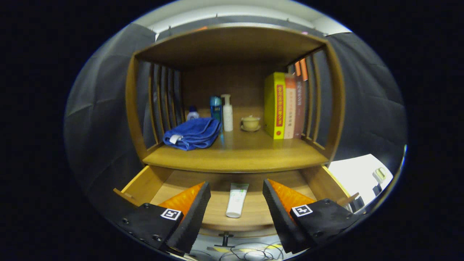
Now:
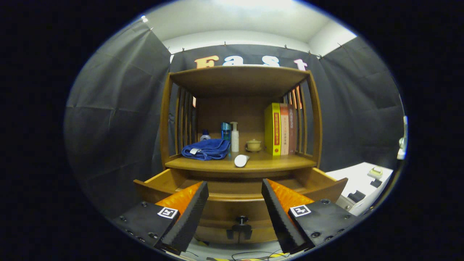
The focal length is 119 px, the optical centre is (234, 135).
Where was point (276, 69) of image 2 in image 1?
[280, 30]
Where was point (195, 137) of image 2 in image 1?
[181, 115]
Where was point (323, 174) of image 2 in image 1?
[334, 178]
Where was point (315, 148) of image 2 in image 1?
[330, 140]
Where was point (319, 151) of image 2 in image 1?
[335, 144]
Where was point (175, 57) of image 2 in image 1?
[161, 36]
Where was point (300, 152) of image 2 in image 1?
[308, 138]
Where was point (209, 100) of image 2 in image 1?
[195, 72]
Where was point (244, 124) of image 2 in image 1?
[238, 97]
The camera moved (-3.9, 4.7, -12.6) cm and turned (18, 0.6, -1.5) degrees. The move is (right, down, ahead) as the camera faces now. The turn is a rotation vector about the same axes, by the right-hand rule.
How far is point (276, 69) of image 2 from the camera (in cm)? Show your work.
Match in image 1: (280, 30)
Lens distortion: too large to triangulate
Estimated depth ≈ 36.0 cm
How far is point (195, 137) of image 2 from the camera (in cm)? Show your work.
Match in image 1: (181, 115)
Lens distortion: too large to triangulate
Estimated depth ≈ 69.6 cm
